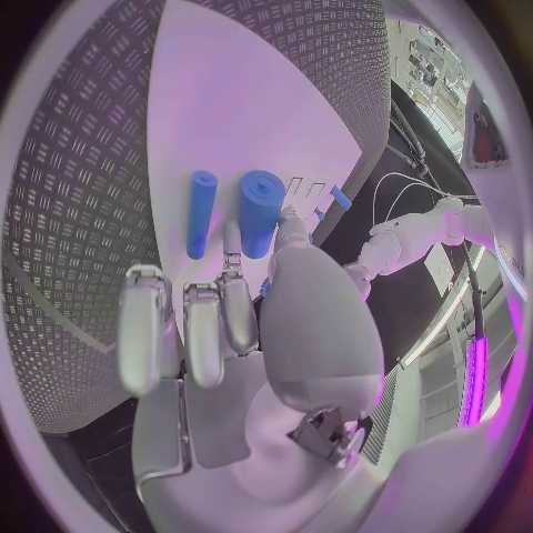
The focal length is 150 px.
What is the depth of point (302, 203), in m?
0.18
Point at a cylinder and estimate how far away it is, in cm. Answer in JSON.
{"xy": [204, 183], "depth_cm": 7.2}
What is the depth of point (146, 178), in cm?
6.1
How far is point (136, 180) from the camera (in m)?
0.06
